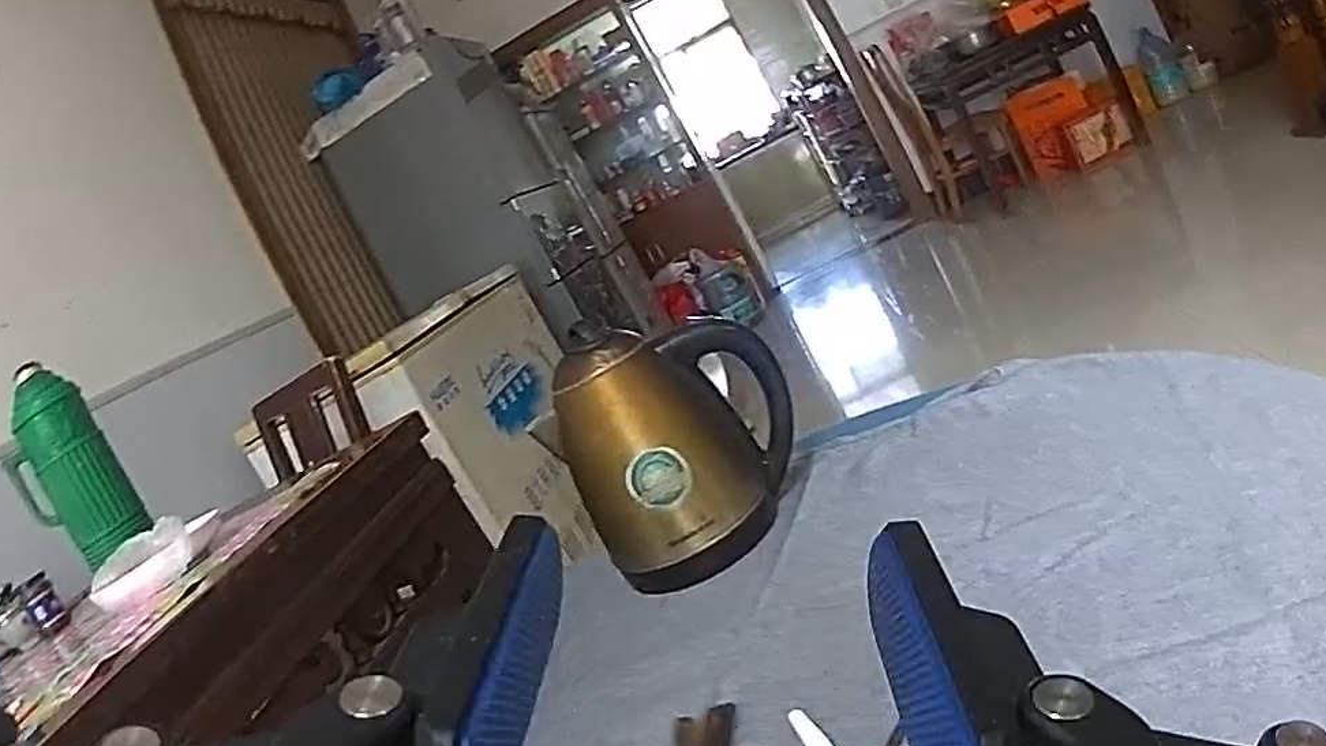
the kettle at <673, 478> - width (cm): 20.5
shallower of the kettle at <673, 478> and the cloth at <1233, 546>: cloth
